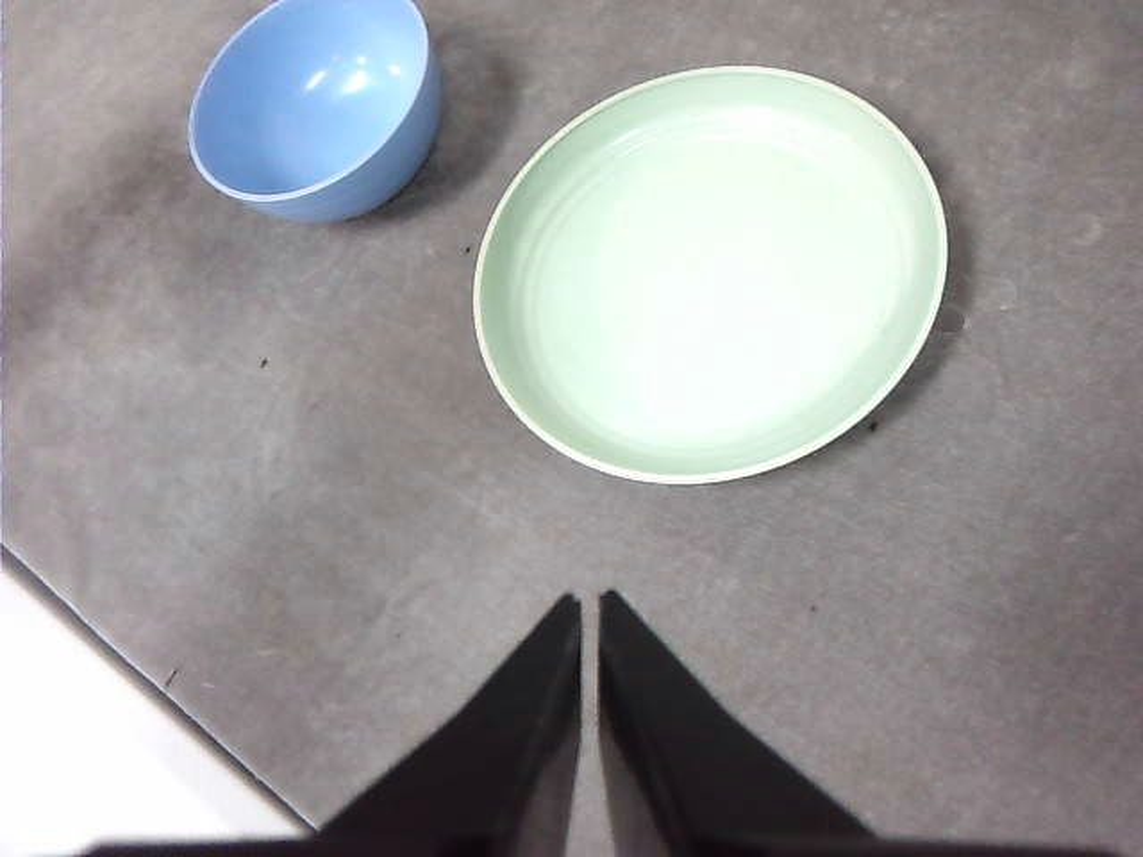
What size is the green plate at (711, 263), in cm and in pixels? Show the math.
Physical size: about 19.9 cm
Edge pixels: (494, 382), (924, 168)
Size in the image = sqrt((924 - 494)^2 + (382 - 168)^2) = 480 px
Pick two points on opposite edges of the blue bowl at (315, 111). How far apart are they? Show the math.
Physical size: about 13.2 cm
Edge pixels: (191, 110), (438, 110)
Size in the image = 438 - 191 = 247 px
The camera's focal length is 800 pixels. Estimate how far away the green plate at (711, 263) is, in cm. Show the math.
Distance from the camera = focal length * physical size / size in the image = 800 * 19.9 / 480 = 33.2 cm
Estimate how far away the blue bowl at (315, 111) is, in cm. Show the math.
Distance from the camera = focal length * physical size / size in the image = 800 * 13.2 / 247 = 42.8 cm
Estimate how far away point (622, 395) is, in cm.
35.6
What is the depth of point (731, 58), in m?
0.41
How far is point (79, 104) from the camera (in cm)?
54.1
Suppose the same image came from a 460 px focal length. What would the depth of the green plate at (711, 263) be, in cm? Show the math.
Distance from the camera = focal length * physical size / size in the image = 460 * 19.9 / 480 = 19.1 cm
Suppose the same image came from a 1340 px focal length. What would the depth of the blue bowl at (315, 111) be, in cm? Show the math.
Distance from the camera = focal length * physical size / size in the image = 1340 * 13.2 / 247 = 71.6 cm
